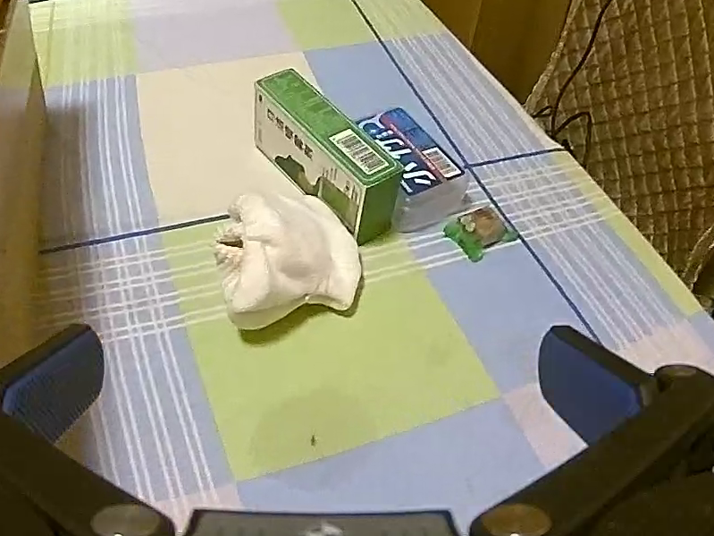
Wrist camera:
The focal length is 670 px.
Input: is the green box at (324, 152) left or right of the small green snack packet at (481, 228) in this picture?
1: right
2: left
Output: 2
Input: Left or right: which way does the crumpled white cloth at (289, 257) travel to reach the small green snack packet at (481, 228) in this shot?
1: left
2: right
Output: 2
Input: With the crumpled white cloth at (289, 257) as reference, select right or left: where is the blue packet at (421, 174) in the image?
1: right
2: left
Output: 1
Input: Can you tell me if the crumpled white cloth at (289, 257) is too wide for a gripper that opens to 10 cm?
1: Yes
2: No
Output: 2
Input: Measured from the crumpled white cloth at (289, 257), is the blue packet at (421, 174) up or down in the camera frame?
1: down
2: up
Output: 2
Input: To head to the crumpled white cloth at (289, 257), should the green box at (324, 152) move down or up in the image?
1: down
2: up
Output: 1
